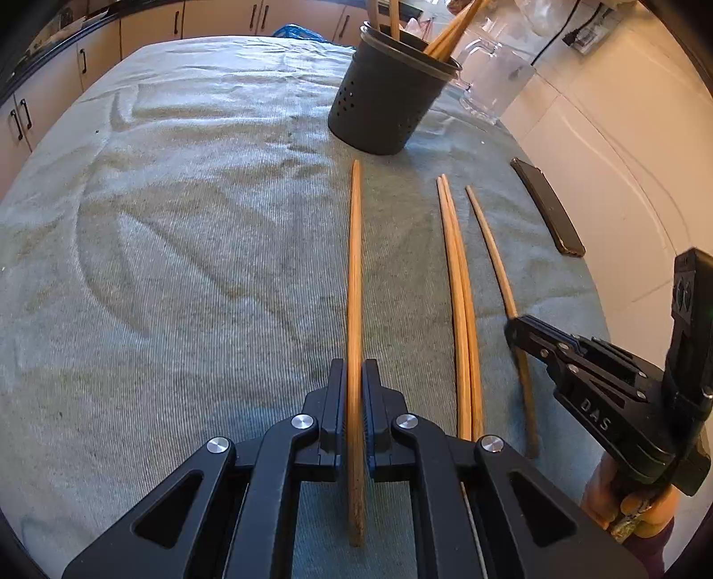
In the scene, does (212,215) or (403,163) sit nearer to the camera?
(212,215)

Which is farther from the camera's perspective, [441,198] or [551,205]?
[551,205]

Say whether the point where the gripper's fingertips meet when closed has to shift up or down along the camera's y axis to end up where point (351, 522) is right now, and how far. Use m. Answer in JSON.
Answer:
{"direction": "down", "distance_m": 0.069}

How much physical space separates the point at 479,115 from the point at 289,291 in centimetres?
46.0

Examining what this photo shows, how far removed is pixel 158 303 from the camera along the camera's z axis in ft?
0.360

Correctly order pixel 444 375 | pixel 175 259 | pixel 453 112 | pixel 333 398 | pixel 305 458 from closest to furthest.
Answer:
pixel 305 458 < pixel 333 398 < pixel 175 259 < pixel 444 375 < pixel 453 112

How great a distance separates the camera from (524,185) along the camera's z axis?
0.991ft

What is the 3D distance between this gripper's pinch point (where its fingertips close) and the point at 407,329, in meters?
0.039

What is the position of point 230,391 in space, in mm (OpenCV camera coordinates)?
(-55, 42, 108)

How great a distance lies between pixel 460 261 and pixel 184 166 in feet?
0.662

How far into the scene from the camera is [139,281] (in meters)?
0.109

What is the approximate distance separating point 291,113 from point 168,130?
0.109 metres

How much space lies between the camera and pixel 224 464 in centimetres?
5.4

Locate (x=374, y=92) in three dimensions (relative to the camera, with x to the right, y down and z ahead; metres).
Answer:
(0.015, -0.145, 0.155)

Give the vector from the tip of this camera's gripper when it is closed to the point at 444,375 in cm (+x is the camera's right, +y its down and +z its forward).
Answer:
(5.2, 1.0, 1.5)

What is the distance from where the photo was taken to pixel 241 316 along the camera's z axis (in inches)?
4.84

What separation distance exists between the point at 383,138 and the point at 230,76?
0.645ft

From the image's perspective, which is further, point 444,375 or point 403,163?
point 403,163

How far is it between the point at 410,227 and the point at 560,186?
19.56 inches

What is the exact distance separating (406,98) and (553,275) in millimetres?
225

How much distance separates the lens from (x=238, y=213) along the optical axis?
144 millimetres

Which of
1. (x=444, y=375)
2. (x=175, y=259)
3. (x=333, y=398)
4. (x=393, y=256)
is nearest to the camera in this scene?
(x=333, y=398)

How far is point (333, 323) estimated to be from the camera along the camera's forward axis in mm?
137

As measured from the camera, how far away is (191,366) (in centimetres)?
10.5

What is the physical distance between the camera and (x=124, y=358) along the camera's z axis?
0.306 ft

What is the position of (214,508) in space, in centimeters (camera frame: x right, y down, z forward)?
(-3.1, 4.7, 4.1)

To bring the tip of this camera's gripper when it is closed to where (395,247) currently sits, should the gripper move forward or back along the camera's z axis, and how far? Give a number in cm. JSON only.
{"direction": "forward", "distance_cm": 4.0}
